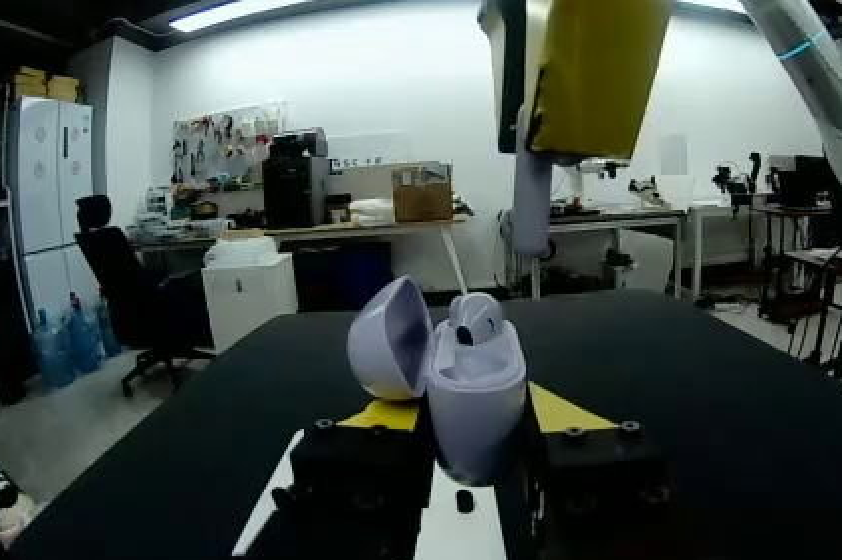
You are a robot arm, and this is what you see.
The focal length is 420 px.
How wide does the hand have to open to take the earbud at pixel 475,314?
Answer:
0.014 metres
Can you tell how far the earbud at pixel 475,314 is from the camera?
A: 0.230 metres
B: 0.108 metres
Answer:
B
